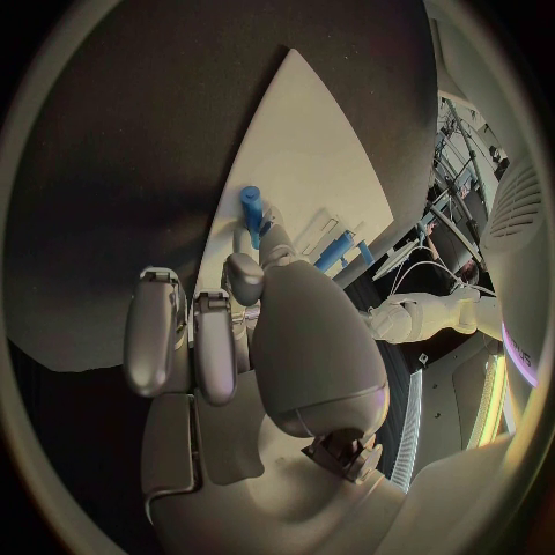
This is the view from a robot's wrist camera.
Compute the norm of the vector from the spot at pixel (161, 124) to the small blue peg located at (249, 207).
0.069 m.

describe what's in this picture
A fisheye wrist view of a grey robot hand over a pale board with blue cylindrical parts on a dark table, with another robot arm and cables off to the right.

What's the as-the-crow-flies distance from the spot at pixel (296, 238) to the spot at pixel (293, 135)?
0.106 m.

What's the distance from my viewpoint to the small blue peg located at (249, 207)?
0.104 m.

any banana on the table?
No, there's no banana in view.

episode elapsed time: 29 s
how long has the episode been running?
29 s

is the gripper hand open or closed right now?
It looks partly open, with two fingers extended and apart from the thumb.

